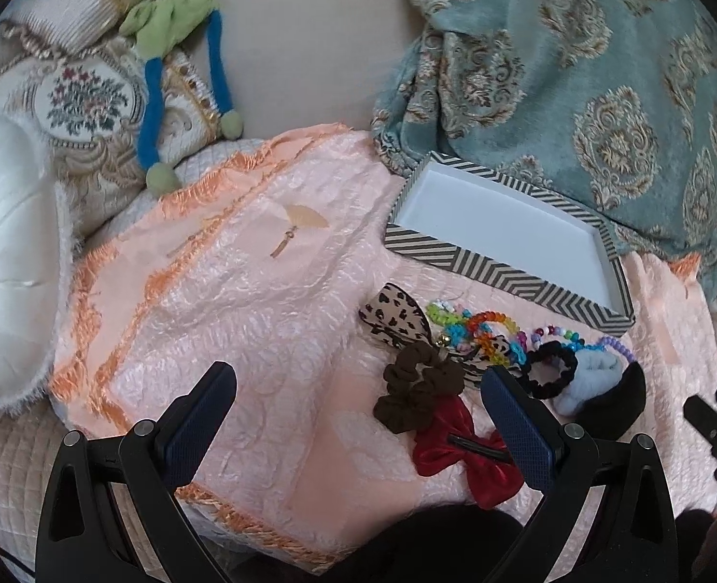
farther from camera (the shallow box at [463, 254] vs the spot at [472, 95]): the spot at [472, 95]
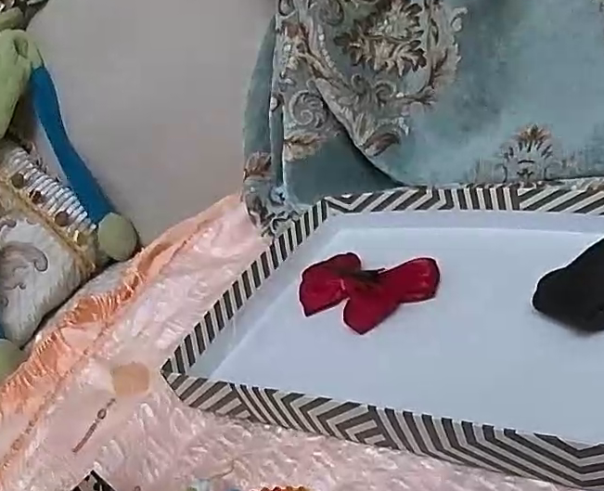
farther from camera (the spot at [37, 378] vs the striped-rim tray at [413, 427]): the spot at [37, 378]
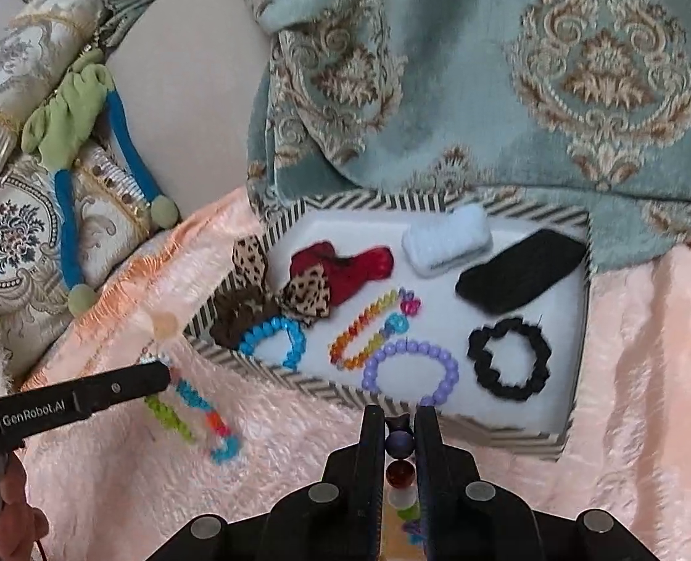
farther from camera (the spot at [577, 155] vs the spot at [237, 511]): the spot at [577, 155]
